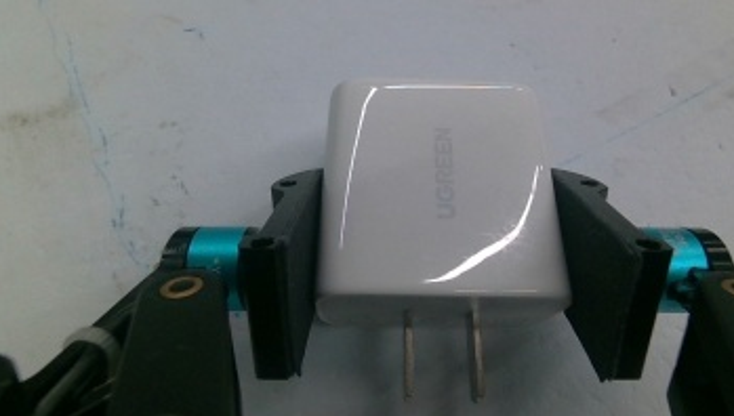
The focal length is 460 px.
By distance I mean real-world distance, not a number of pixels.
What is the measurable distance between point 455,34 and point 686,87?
73 mm

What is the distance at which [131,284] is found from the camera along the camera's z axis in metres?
0.107

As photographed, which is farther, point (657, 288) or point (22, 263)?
point (22, 263)

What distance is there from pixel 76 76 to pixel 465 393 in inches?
5.30

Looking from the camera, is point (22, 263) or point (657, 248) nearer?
point (657, 248)

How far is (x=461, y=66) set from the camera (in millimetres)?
137

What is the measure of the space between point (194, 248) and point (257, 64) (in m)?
0.078

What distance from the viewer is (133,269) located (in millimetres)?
108

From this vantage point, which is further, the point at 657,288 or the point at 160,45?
the point at 160,45

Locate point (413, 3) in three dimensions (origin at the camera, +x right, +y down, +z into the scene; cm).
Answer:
(1.5, -6.8, 14.9)

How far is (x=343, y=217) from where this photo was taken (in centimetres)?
7.9

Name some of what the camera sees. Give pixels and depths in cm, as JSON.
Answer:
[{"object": "white charger", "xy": [436, 202], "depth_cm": 7.9}]

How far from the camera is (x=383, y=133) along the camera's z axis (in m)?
0.085

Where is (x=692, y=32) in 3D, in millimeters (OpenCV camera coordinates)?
(109, -59, 144)

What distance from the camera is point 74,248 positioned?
0.111 m

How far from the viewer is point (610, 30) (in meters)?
0.144

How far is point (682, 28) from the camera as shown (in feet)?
0.476

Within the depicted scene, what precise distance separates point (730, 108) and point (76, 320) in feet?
0.603
